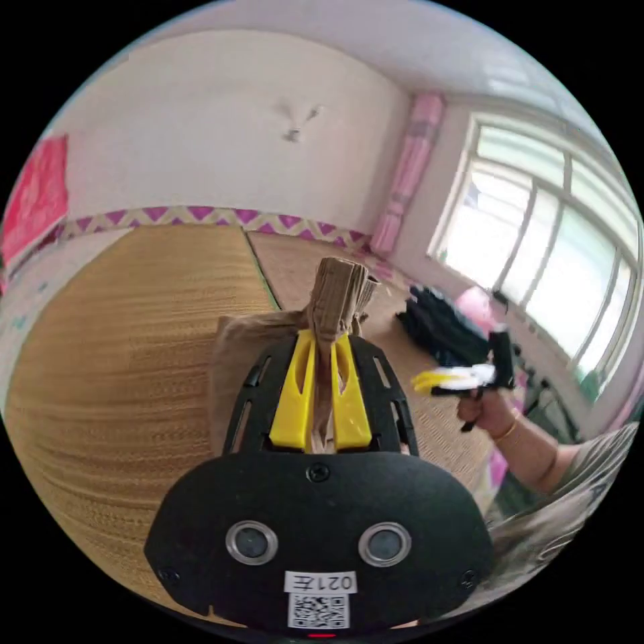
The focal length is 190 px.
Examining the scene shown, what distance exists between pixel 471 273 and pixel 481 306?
91.2 cm

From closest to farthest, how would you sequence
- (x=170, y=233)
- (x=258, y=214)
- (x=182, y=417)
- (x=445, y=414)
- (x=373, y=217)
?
1. (x=182, y=417)
2. (x=445, y=414)
3. (x=170, y=233)
4. (x=258, y=214)
5. (x=373, y=217)

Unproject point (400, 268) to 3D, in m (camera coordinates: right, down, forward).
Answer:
(1.080, -0.850, 2.500)

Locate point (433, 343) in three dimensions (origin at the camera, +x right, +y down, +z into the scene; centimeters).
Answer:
(53.6, 7.6, 84.9)

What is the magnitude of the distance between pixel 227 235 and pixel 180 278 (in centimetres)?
87.7

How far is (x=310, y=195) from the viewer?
1963 millimetres

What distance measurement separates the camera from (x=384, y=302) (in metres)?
1.201

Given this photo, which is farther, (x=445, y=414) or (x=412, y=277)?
(x=412, y=277)

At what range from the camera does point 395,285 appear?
1.677 meters

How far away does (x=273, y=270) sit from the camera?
1.048 metres

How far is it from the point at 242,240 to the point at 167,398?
1.382m

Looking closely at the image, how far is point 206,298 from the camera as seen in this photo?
64.9 centimetres

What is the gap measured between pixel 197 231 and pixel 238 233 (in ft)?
1.227

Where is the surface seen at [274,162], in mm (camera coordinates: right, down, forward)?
(-543, -1766, 1527)

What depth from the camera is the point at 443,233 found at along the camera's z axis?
198.0 cm

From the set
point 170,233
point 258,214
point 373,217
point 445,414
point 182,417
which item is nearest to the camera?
point 182,417

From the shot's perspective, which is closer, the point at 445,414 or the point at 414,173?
the point at 445,414

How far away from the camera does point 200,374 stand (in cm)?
40.0

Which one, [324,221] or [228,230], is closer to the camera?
[228,230]

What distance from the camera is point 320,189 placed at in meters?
1.963

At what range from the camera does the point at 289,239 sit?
184.7cm

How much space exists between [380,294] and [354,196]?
5.865ft

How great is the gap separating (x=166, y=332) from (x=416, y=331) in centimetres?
106.9
